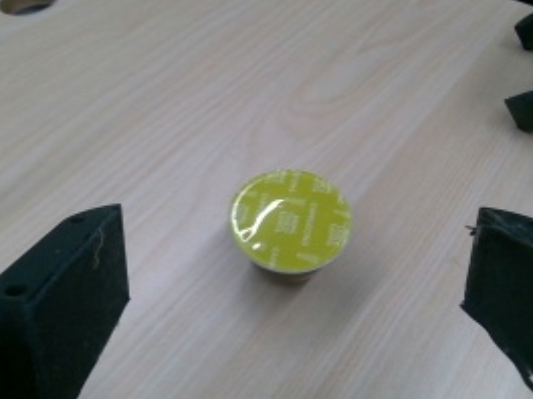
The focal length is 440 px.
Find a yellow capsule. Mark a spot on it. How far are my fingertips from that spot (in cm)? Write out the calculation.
Where the fingertips would meet: pixel (295, 236), depth ≈ 11.4 cm
Yellow capsule: pixel (291, 220), depth ≈ 19.0 cm
Forward = object depth − fingertip depth = 19.0 − 11.4 = 7.6 cm
Right of the fingertips ≈ 0.5 cm
Down from the fingertips ≈ -0.2 cm
Total distance = √(forward² + right² + down²) = √(7.6² + 0.5² + (-0.2)²) = 7.6 cm
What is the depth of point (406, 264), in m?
0.217
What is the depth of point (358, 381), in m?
0.185
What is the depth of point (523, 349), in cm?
8.0
